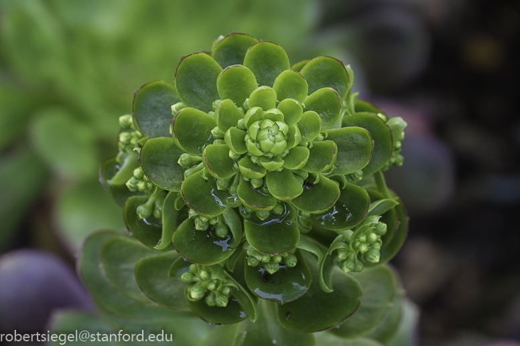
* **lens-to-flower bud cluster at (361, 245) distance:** 21.9 cm
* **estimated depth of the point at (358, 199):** 21.8 cm
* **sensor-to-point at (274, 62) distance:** 22.1 cm
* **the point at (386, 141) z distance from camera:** 22.4 cm
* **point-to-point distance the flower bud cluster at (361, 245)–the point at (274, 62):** 6.3 cm
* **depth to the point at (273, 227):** 21.5 cm
